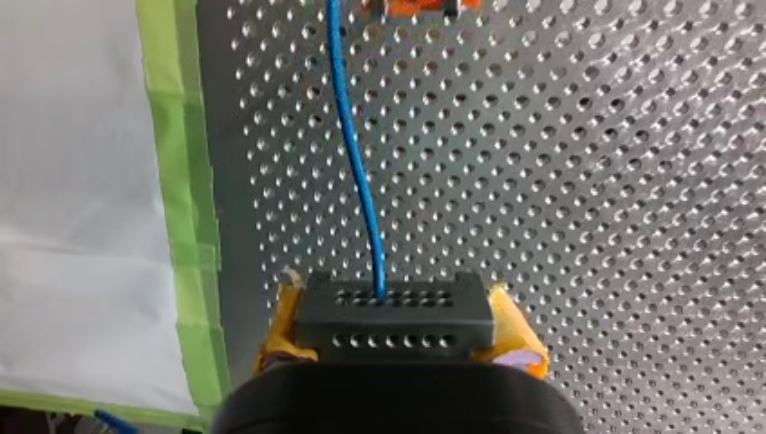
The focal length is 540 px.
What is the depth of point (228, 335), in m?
0.50
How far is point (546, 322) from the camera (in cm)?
44.8
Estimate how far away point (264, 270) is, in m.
0.46
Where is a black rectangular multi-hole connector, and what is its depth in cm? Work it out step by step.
Location: (429, 322)
Opposite edges: (295, 317), (492, 317)
Size in the image = 492 - 295 = 197 px
Actual size ≈ 4.1 cm
Depth = focal length × actual size / size in the image = 540 × 4.1 / 197 = 11.2 cm
